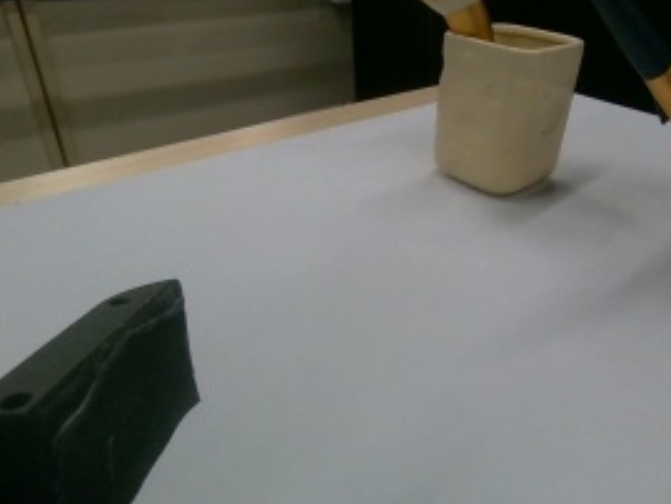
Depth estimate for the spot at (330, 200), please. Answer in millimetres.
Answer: ~397 millimetres
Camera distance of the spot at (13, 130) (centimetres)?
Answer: ~134.8 centimetres
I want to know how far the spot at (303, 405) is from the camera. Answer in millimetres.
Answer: ~236 millimetres
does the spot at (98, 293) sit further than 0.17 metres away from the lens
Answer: yes
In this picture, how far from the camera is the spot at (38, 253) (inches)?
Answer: ~13.3 inches
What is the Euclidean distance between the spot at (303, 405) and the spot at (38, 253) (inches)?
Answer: ~7.9 inches
